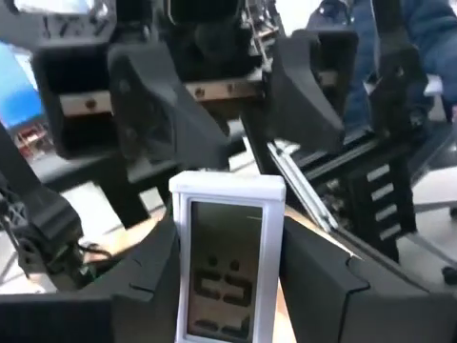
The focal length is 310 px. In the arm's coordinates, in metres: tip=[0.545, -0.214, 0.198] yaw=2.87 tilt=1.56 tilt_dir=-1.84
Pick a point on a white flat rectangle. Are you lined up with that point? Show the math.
White flat rectangle: pixel (227, 262)
Spot straight below the gripper: (232, 228)
Gap right in the image ≈ -0.003 m
Gap up in the image ≈ -0.015 m
Image right, in the arm's axes = (cos(yaw), sin(yaw)) = (cos(2.87), sin(2.87)) = (-0.963, 0.268)
Image up, in the arm's axes = (-sin(yaw), cos(yaw)) = (-0.268, -0.963)
Move = gap right · image right + gap up · image up = -0.003 · (-0.963, 0.268) + (-0.015) · (-0.268, -0.963) = (0.007, 0.014) m
New position = tip + move = (0.545, -0.214) + (0.007, 0.014) = (0.552, -0.200) m
Distance to move = √(0.007² + 0.014²) = 0.016 m
Lined up (within 0.02 m)? 0.016 < 0.02, so yes
